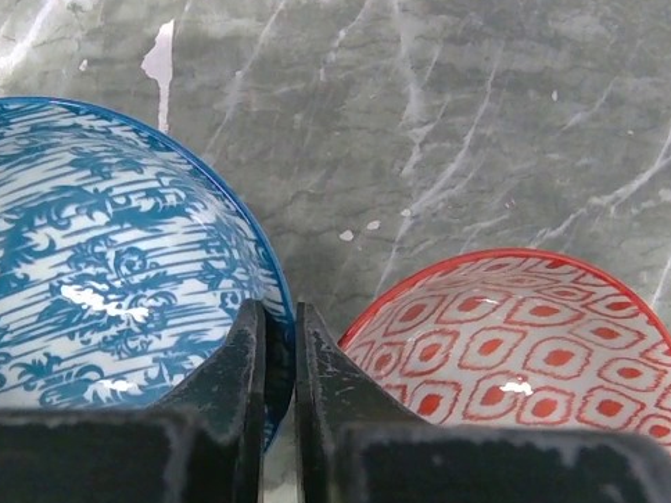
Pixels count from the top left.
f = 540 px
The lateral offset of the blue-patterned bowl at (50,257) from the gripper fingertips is three inches to the left.
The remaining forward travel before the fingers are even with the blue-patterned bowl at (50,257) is one inch.
